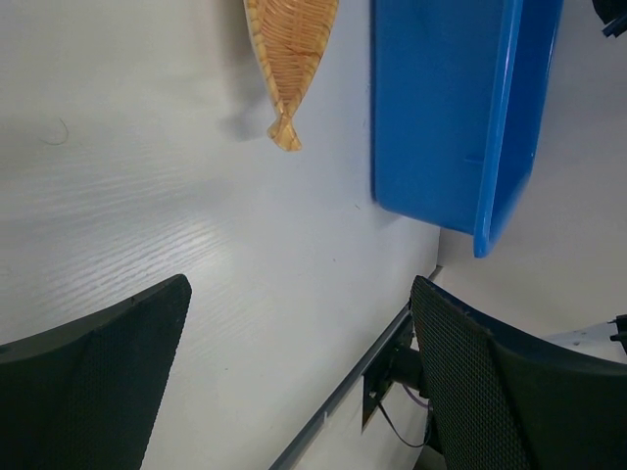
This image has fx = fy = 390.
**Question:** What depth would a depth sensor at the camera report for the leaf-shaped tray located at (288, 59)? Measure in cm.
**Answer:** about 27.3 cm

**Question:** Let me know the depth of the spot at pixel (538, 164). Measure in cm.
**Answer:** about 68.3 cm

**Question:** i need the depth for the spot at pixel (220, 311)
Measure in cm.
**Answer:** about 30.3 cm

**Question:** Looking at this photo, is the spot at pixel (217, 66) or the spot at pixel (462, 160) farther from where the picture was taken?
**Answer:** the spot at pixel (462, 160)

